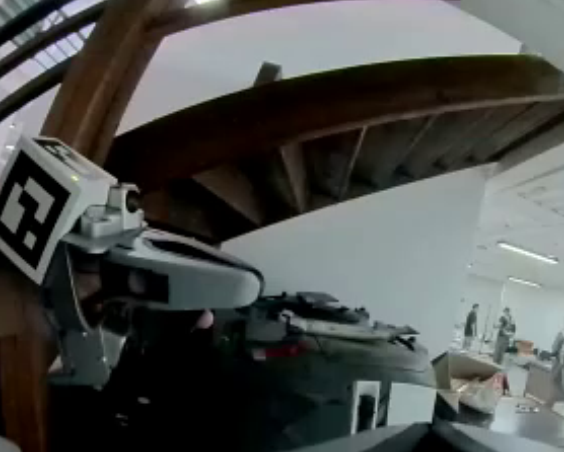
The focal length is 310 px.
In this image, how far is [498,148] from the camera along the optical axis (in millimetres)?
1820

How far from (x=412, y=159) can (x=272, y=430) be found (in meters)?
1.738

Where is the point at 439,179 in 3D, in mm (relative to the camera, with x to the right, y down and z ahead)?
(1194, -408, 2226)

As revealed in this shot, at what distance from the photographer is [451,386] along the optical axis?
1514 millimetres

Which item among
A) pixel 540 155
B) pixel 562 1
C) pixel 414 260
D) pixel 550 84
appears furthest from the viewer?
pixel 414 260

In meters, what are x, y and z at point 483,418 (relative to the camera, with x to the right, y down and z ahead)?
(0.718, 0.763, 0.865)

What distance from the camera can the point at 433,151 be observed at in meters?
1.655

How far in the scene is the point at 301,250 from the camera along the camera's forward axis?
2232 mm

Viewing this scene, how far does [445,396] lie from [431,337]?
3.610 feet

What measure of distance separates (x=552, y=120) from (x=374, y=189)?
4.426 feet

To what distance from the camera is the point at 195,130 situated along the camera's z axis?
3.288 feet

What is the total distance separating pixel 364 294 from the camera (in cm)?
218.0

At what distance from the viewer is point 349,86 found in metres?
0.971

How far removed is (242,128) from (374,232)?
149.6 centimetres

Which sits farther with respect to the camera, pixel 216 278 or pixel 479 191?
pixel 479 191

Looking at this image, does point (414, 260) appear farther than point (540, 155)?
Yes

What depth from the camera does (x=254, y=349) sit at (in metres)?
0.876

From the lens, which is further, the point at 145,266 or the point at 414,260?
the point at 414,260

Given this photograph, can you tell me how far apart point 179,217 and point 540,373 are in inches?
231.14

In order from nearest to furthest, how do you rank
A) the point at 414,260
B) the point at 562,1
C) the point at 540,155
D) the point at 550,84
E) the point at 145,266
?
the point at 145,266
the point at 562,1
the point at 550,84
the point at 540,155
the point at 414,260

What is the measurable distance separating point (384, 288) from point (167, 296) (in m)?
2.166

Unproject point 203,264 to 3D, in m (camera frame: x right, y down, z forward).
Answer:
(-0.054, 0.025, 0.225)

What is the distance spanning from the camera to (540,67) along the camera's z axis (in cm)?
92.3
